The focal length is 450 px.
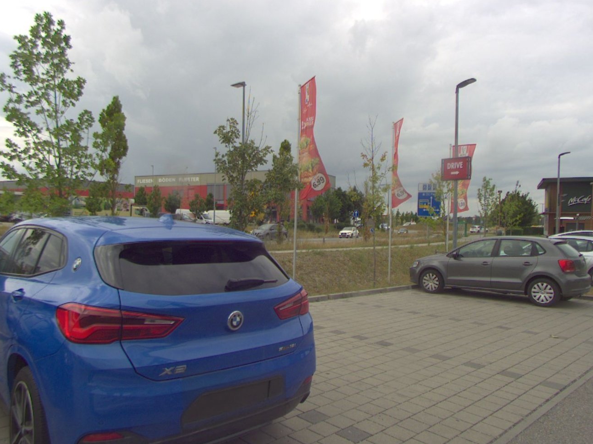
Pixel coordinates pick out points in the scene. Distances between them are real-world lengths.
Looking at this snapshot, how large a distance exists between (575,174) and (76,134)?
80.1 meters

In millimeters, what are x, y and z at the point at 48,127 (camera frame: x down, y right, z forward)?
(-1898, -5153, 9114)

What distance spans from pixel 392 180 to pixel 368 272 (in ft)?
14.7

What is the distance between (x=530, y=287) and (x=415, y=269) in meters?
2.66

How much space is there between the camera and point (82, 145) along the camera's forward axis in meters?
9.74

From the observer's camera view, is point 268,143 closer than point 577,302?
No

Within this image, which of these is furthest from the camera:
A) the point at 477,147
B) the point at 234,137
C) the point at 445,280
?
the point at 477,147

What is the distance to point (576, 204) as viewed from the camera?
7474 cm

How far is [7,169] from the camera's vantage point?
907 centimetres

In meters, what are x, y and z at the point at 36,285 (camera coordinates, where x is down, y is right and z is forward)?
(0.37, -1.56, 2.61)

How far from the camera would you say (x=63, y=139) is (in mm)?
10237

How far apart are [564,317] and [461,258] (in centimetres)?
298

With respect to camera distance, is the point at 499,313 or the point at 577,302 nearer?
the point at 499,313

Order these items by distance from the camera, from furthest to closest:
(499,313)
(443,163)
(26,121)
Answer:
1. (443,163)
2. (26,121)
3. (499,313)

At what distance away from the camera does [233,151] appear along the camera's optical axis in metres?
13.2

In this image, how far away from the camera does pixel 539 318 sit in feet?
27.0

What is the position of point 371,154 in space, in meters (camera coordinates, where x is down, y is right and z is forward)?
(-2.73, 3.13, 19.31)

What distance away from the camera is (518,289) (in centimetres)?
1016

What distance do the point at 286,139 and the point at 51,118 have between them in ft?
61.7

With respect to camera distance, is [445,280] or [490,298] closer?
[490,298]

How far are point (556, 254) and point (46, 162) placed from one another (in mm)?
10892

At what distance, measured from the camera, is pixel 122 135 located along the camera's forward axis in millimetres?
19380

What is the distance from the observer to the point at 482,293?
11200 millimetres
